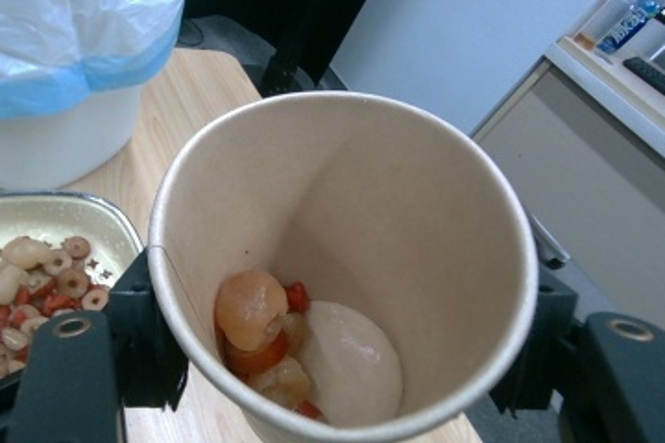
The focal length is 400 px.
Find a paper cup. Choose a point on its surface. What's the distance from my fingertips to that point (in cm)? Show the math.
Where the fingertips would meet: at (316, 252), depth: about 11.2 cm
Paper cup: at (327, 189), depth: about 12.7 cm
Ahead = object depth - fingertip depth = 12.7 - 11.2 = 1.5 cm
Right of the fingertips: about 0.5 cm
Down from the fingertips: about -1.9 cm
Distance = sqrt(ahead^2 + right^2 + down^2) = sqrt(1.5^2 + 0.5^2 + (-1.9)^2) = 2.5 cm
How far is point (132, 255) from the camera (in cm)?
25.3
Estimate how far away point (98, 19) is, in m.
0.270
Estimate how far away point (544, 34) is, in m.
1.189
